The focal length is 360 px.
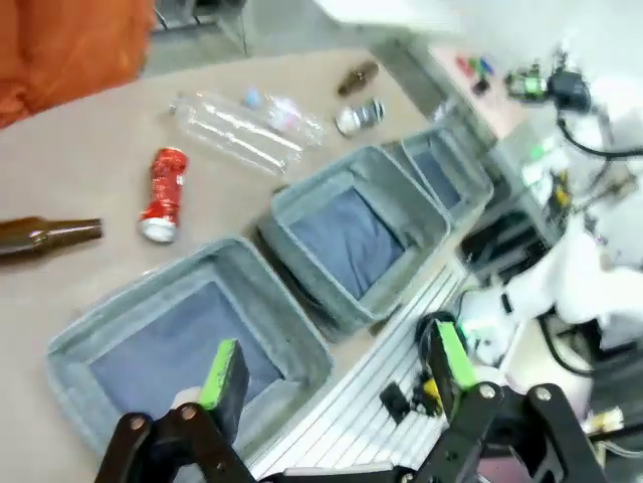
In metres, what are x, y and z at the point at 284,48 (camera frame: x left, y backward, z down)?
(0.228, -2.043, -1.232)

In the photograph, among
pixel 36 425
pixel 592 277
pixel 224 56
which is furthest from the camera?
pixel 224 56

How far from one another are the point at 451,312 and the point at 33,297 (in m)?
0.922

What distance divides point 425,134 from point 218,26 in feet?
6.466

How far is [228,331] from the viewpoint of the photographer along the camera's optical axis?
0.464 m

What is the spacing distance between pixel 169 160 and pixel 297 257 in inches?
8.70

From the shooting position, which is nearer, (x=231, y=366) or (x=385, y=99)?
(x=231, y=366)

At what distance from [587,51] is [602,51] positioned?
5.55 inches

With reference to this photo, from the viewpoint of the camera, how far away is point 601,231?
230.2 centimetres

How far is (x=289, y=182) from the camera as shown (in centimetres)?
62.6

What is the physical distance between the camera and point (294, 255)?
48.2cm

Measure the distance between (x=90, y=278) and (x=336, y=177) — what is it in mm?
444

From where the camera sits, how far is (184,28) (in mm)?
1918

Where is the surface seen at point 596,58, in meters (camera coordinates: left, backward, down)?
(-2.240, -2.069, -1.528)

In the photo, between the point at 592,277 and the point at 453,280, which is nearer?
the point at 592,277

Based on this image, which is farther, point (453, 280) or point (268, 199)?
point (453, 280)

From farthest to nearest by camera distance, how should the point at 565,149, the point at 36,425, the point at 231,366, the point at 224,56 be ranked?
the point at 224,56 → the point at 565,149 → the point at 36,425 → the point at 231,366

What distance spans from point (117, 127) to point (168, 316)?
306 millimetres

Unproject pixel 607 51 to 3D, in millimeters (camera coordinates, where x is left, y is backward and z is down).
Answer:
(-2310, -1969, -1572)

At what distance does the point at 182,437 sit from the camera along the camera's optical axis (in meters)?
0.088

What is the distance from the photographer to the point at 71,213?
40.3 cm

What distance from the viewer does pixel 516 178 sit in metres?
1.686

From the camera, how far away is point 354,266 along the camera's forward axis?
0.611 m
